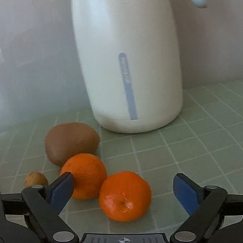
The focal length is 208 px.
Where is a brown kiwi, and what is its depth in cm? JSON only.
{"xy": [72, 143], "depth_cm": 20.9}
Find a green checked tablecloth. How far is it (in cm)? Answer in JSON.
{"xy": [235, 145], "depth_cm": 20.1}
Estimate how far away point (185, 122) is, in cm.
25.8
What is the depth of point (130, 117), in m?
0.240
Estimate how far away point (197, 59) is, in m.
0.345
